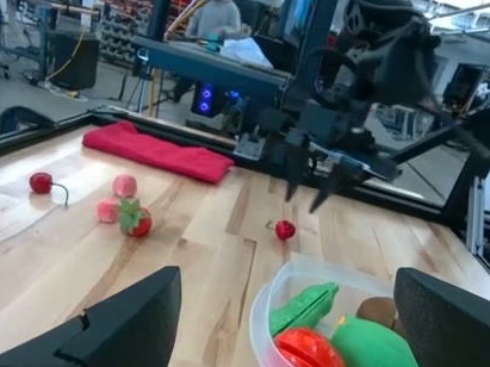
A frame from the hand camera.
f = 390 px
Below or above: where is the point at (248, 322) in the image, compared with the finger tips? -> The point at (248, 322) appears below the finger tips in the image.
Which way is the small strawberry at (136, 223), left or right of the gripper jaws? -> Left, as far as I can tell.
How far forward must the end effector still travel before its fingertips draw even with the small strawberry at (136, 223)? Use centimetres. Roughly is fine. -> 32 cm forward.
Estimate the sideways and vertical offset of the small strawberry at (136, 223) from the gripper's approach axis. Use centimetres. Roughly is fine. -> You'd move 15 cm left and 10 cm down.
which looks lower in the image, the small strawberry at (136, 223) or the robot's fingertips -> In the image, the robot's fingertips appear lower than the small strawberry at (136, 223).
